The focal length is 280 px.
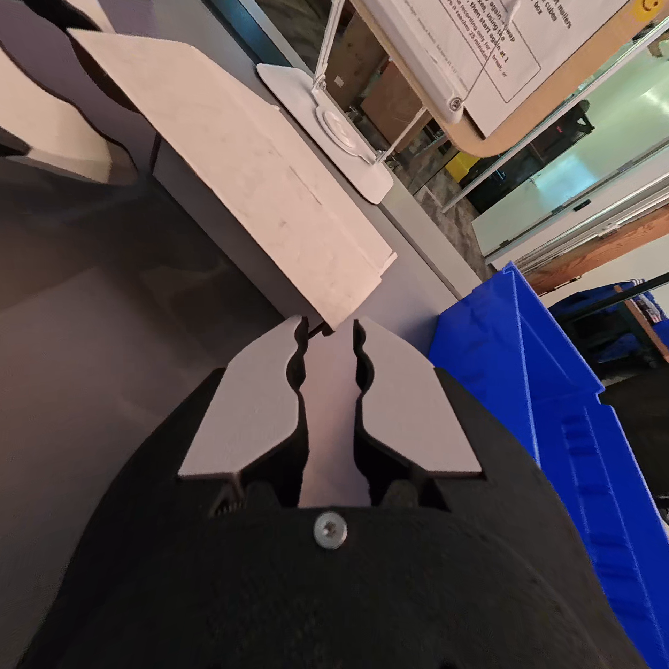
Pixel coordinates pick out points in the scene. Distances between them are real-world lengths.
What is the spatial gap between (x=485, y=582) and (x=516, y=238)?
455.2cm

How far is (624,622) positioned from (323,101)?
65.7 centimetres

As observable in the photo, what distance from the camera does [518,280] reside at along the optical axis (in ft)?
1.09

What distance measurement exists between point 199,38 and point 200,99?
0.28 meters

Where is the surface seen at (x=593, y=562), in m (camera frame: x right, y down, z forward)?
(0.221, 0.195, 0.239)

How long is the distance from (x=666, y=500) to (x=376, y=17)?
15.781ft

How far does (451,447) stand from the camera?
0.07 m

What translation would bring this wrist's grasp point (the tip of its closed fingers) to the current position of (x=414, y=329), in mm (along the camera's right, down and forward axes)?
(94, 0, 178)

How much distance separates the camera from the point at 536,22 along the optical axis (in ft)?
0.89

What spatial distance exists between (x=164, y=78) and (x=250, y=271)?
10.1 centimetres

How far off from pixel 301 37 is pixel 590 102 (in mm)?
3830

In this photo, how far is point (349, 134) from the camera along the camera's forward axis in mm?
431

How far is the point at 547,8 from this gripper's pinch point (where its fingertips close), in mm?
383

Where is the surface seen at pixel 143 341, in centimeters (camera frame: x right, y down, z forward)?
(-9.6, 0.3, 14.1)

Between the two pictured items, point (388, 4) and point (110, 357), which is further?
point (388, 4)

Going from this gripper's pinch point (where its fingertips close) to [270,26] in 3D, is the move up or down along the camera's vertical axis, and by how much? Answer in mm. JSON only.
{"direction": "up", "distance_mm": 485}

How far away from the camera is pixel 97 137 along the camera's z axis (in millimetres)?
117

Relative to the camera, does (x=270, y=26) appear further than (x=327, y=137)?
Yes

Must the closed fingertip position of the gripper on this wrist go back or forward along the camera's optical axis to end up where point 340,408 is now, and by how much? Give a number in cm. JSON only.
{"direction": "forward", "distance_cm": 5.8}

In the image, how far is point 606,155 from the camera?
325.7 centimetres

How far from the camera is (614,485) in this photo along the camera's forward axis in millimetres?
271

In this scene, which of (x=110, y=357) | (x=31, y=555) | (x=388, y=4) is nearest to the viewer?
(x=31, y=555)

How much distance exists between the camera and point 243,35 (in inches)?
14.50

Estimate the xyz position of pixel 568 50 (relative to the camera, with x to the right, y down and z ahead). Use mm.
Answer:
(231, -280, 277)

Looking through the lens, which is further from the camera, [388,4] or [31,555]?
[388,4]

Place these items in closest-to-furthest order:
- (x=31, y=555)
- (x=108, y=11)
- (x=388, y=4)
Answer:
1. (x=31, y=555)
2. (x=108, y=11)
3. (x=388, y=4)

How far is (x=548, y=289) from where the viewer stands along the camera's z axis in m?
2.58
